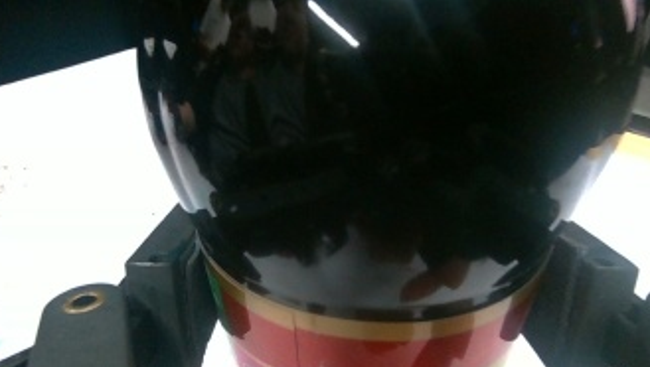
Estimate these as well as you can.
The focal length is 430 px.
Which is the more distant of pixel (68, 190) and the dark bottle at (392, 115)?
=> Pixel (68, 190).
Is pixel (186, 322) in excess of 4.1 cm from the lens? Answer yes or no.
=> Yes.
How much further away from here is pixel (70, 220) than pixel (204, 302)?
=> Approximately 18.2 cm.
